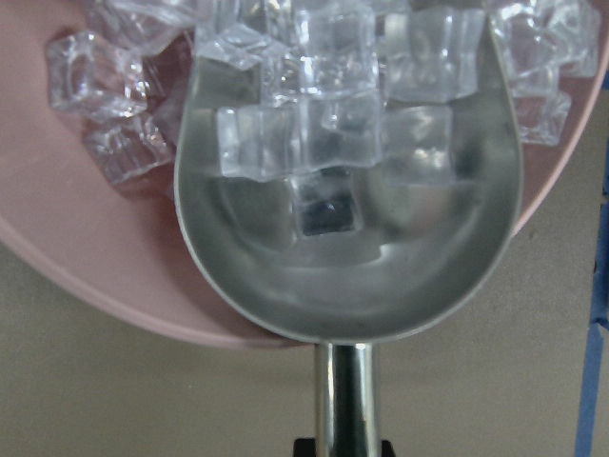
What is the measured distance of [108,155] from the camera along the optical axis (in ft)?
0.509

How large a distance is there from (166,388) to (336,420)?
0.148 meters

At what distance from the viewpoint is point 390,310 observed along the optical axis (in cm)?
12.2

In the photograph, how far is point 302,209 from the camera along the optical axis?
13.2cm

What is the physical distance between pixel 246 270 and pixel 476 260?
0.216ft

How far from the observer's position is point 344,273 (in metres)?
0.130

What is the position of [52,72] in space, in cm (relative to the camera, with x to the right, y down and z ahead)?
(-8.7, -5.3, 15.2)

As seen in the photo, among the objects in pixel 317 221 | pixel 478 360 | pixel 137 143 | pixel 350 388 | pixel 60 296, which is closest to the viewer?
pixel 350 388

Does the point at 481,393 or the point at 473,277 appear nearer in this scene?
the point at 473,277

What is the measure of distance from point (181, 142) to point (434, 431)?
21.1 centimetres

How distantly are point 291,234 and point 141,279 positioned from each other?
0.049 metres

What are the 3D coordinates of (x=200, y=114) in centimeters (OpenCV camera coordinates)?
(-3.1, -3.3, 12.9)

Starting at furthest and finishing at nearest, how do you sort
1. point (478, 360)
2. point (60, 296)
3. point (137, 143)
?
point (478, 360)
point (60, 296)
point (137, 143)

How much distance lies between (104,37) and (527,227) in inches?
8.38

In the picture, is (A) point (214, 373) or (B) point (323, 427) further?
(A) point (214, 373)

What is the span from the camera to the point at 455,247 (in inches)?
5.08

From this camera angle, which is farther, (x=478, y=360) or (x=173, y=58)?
(x=478, y=360)

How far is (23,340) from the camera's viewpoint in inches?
8.71

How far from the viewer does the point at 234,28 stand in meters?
0.126

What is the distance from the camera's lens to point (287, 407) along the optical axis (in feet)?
0.775

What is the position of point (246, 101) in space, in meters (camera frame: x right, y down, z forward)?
(-0.017, -0.037, 0.131)

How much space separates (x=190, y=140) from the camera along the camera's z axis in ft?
0.419

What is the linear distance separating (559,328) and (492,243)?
15.4 cm
